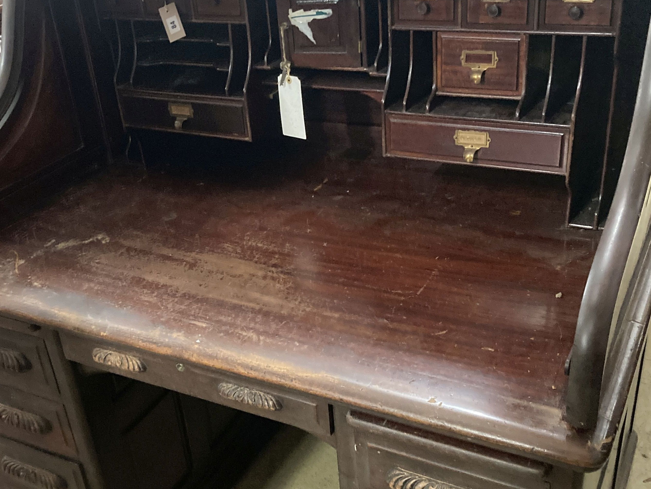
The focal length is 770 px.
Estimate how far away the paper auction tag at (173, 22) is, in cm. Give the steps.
Endpoints: (165, 4), (178, 39)
Physical size ~ 7.9 cm
Size in the image = sqrt((178 - 165)**2 + (39 - 4)**2) = 37 px
Depth = focal length * physical size / size in the image = 770 * 7.9 / 37 = 164.4 cm
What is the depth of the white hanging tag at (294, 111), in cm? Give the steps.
Endpoints: (289, 75), (295, 138)
Physical size ~ 12.8 cm
Size in the image = sqrt((295 - 289)**2 + (138 - 75)**2) = 63 px
Depth = focal length * physical size / size in the image = 770 * 12.8 / 63 = 156.4 cm
